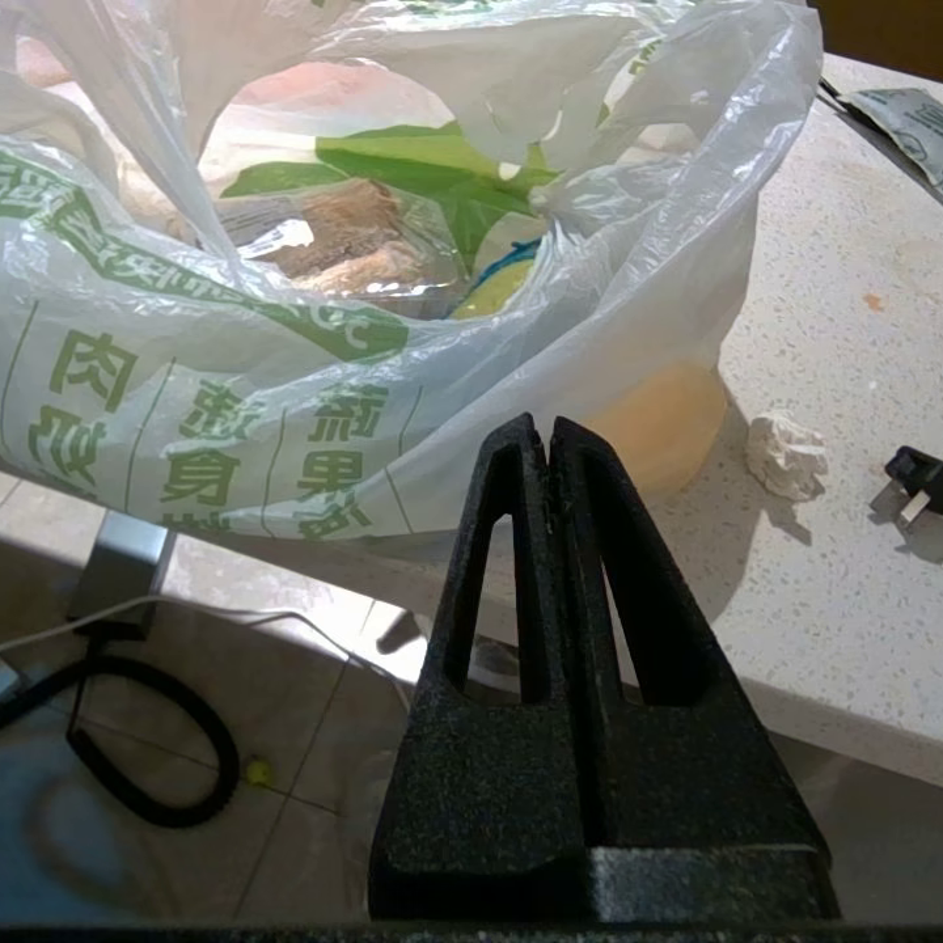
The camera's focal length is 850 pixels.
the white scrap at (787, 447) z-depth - 42.2 cm.
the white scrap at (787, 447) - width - 3.8 cm.
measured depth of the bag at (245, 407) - 31.5 cm.
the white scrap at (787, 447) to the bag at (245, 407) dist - 26.5 cm.
